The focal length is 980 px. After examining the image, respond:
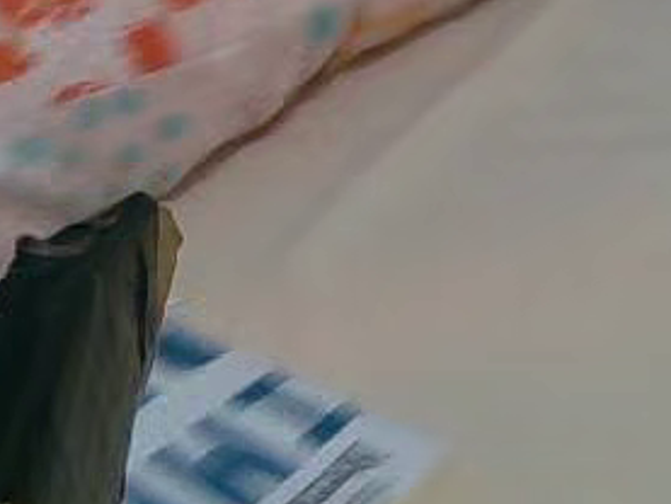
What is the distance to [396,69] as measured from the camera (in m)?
0.61

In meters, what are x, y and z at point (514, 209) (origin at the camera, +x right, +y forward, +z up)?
(0.086, 0.474, 0.021)

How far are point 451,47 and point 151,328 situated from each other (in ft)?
1.81

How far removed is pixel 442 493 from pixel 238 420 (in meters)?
0.07

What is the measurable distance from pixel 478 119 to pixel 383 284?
0.16 metres

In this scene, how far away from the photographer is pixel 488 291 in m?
0.42

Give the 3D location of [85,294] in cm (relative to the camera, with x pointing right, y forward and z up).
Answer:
(-2.1, 8.4, -0.3)

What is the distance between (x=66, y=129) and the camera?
1.411 ft

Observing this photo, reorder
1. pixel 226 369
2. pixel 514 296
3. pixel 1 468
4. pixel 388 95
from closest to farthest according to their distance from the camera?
pixel 1 468 → pixel 226 369 → pixel 514 296 → pixel 388 95

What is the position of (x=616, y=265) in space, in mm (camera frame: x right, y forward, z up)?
(123, 432, -5)

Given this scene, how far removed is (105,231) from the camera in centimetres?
9.6

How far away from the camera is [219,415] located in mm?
344

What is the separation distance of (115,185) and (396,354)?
159 mm

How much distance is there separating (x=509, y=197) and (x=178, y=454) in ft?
0.75

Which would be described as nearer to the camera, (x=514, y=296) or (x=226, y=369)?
(x=226, y=369)

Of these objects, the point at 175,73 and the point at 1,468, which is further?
the point at 175,73

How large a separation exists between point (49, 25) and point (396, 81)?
227mm

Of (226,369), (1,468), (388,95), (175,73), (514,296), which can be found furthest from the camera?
(388,95)

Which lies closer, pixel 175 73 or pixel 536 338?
pixel 536 338

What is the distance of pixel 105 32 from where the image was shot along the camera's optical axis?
449mm

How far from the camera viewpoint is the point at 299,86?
0.56m

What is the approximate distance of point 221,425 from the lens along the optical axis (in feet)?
1.12

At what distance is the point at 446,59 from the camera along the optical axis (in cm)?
61.6
